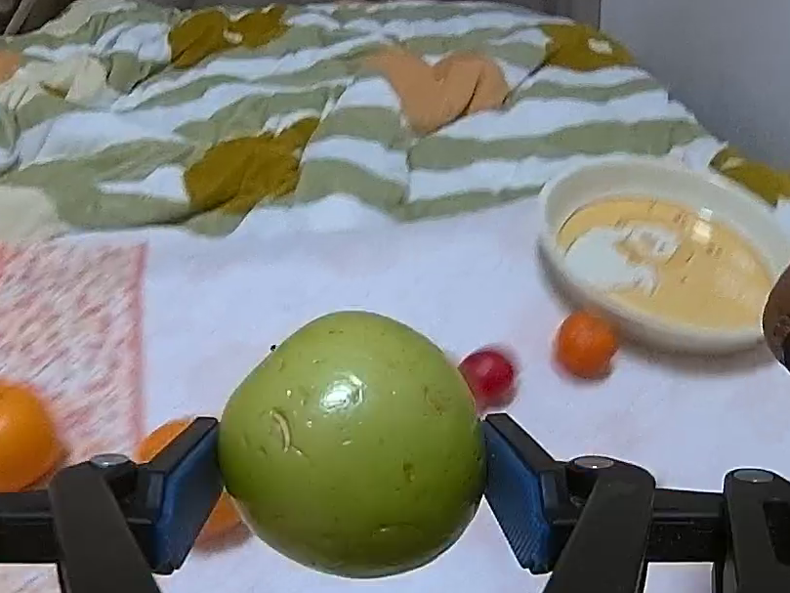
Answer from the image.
For a robot that picked up the round green fruit at pixel <353, 456>, which way would it carry it to reach the orange fruit at pixel <0, 425>, left or right in the frame?

Left.

If the robot picked up the orange fruit at pixel <0, 425> and set it down at the round green fruit at pixel <353, 456>, would the object move farther from the camera or closer to the camera?

Closer.

Is the round green fruit at pixel <353, 456> too wide for fingers limited to a 7 cm opening? Return a boolean.

False

